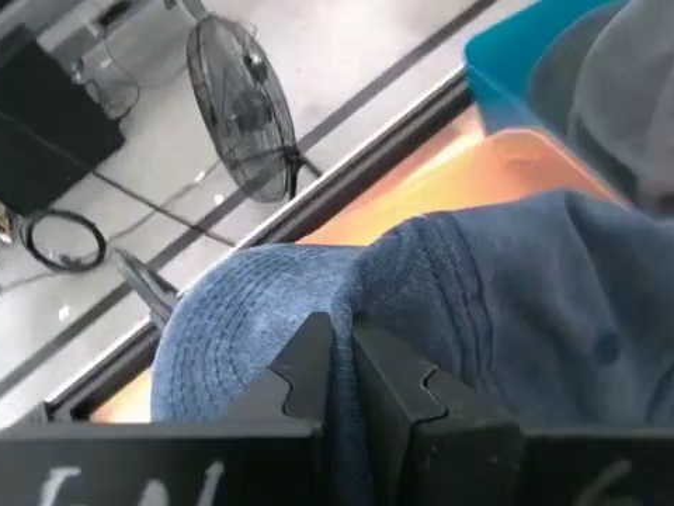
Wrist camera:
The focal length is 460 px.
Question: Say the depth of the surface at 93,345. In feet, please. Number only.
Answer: 5.3

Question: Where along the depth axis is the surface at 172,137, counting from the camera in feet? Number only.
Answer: 7.1

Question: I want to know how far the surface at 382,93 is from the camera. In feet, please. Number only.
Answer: 6.0

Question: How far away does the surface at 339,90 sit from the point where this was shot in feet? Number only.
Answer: 6.4

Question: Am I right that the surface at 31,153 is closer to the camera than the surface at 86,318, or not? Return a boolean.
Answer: false

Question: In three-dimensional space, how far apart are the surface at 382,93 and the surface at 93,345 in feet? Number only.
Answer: 4.9

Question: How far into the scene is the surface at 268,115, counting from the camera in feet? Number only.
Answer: 4.3

